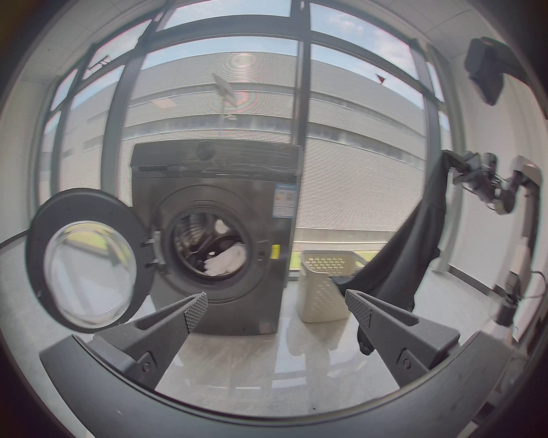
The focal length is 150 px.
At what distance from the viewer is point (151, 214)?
439 millimetres

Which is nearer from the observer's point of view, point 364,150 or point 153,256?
point 153,256

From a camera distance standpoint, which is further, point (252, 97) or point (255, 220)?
point (252, 97)

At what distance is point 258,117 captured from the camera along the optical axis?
2.934ft

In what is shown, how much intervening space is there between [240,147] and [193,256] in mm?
433

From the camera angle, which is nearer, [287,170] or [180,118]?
[287,170]

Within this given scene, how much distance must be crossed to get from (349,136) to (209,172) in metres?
1.036

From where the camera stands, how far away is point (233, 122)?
0.886m

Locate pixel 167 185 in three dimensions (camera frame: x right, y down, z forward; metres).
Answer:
(-0.353, -0.112, 0.425)

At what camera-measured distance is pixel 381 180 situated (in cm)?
104.9

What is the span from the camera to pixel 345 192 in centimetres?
105.0

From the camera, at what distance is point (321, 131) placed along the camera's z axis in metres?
0.938

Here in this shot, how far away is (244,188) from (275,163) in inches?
4.98

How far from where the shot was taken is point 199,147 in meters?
0.411

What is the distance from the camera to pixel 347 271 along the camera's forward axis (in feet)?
3.022

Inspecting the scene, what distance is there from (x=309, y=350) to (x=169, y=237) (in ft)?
2.678

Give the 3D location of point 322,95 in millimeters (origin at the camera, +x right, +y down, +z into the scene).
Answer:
(348, -891, 862)

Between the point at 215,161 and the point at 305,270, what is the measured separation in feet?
2.076

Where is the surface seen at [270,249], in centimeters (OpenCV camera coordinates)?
(-1.2, 11.0, 53.1)

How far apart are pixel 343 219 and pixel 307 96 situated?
0.907 metres

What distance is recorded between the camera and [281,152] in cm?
45.6
